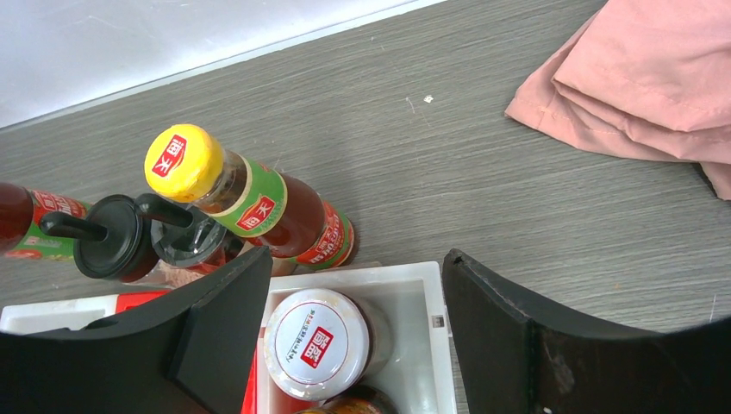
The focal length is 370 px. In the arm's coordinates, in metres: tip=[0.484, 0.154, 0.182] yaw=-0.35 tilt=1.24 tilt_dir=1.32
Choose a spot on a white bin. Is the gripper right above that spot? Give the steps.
White bin: pixel (402, 288)
Going straight down, the gripper lands at: (398, 289)
Gap right in the picture ≈ 0.003 m
Gap up in the picture ≈ 0.001 m
Picture right, in the arm's axes = (cos(yaw), sin(yaw)) = (cos(-0.35), sin(-0.35)) = (0.939, -0.343)
Picture up, in the arm's axes = (-sin(yaw), cos(yaw)) = (0.343, 0.939)
Move = gap right · picture right + gap up · picture up = 0.003 · (0.939, -0.343) + 0.001 · (0.343, 0.939) = (0.003, 0.000) m
Target = tip + move = (0.484, 0.154) + (0.003, 0.000) = (0.487, 0.154) m
Distance to move = √(0.003² + 0.000²) = 0.003 m
Lined up (within 0.02 m)? 0.003 < 0.02, so yes
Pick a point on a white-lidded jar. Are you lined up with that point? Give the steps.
White-lidded jar: pixel (328, 341)
Going straight down, the gripper lands at: (398, 289)
Gap right in the picture ≈ -0.035 m
Gap up in the picture ≈ -0.031 m
Picture right, in the arm's axes = (cos(yaw), sin(yaw)) = (cos(-0.35), sin(-0.35)) = (0.939, -0.343)
Picture up, in the arm's axes = (-sin(yaw), cos(yaw)) = (0.343, 0.939)
Move = gap right · picture right + gap up · picture up = -0.035 · (0.939, -0.343) + (-0.031) · (0.343, 0.939) = (-0.043, -0.017) m
Target = tip + move = (0.484, 0.154) + (-0.043, -0.017) = (0.441, 0.137) m
Distance to move = √((-0.043)² + (-0.017)²) = 0.046 m
Lined up (within 0.02 m)? 0.046 ≥ 0.02, so no
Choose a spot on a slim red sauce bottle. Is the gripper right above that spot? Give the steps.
Slim red sauce bottle: pixel (259, 202)
Going straight down, the gripper lands at: (398, 289)
Gap right in the picture ≈ -0.054 m
Gap up in the picture ≈ 0.035 m
Picture right, in the arm's axes = (cos(yaw), sin(yaw)) = (cos(-0.35), sin(-0.35)) = (0.939, -0.343)
Picture up, in the arm's axes = (-sin(yaw), cos(yaw)) = (0.343, 0.939)
Move = gap right · picture right + gap up · picture up = -0.054 · (0.939, -0.343) + 0.035 · (0.343, 0.939) = (-0.039, 0.051) m
Target = tip + move = (0.484, 0.154) + (-0.039, 0.051) = (0.445, 0.205) m
Distance to move = √((-0.039)² + 0.051²) = 0.064 m
Lined up (within 0.02 m)? 0.064 ≥ 0.02, so no
